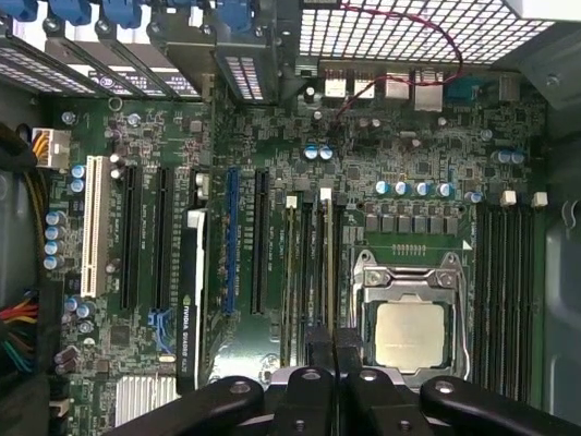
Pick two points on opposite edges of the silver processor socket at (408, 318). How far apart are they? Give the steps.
True size ≈ 7.5 cm
Edge pixels: (349, 318), (465, 318)
Apparent size = 465 − 349 = 116 px
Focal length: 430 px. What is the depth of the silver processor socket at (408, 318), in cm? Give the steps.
Depth = focal length × true size / apparent size = 430 × 7.5 / 116 = 27.8 cm
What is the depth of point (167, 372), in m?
0.272
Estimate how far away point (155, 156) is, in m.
0.277
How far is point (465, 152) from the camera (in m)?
0.284
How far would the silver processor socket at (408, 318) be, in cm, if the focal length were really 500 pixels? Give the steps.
Depth = focal length × true size / apparent size = 500 × 7.5 / 116 = 32.3 cm
